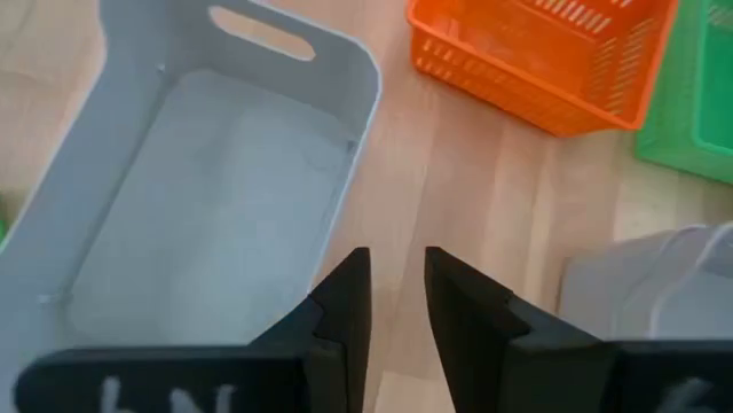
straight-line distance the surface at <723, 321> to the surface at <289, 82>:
293 mm
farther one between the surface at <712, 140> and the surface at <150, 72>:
The surface at <712, 140>
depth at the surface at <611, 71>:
254 mm
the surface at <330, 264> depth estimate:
230 mm
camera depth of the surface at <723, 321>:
209 mm
